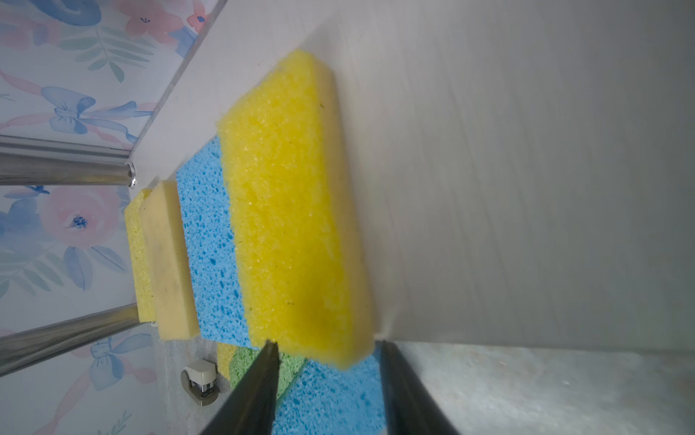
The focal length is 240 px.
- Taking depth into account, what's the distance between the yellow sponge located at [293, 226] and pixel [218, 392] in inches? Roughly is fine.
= 14
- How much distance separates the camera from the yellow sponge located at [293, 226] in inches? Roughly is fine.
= 4
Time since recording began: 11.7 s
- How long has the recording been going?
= 11.7 s
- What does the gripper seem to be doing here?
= It seems to be picking up or placing a sponge among several others.
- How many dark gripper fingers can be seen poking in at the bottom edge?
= Two dark gripper fingers are visible at the bottom edge.
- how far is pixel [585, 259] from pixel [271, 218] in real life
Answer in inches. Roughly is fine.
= 4
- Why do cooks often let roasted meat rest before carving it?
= Resting helps the meat hold on to more of its juices when it is cut.
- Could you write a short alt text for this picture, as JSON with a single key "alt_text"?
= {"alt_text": "A gripper's dark fingers near a yellow sponge, with blue and other sponges beside it and floral-patterned material behind."}
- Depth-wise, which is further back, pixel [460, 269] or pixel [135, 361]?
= pixel [135, 361]
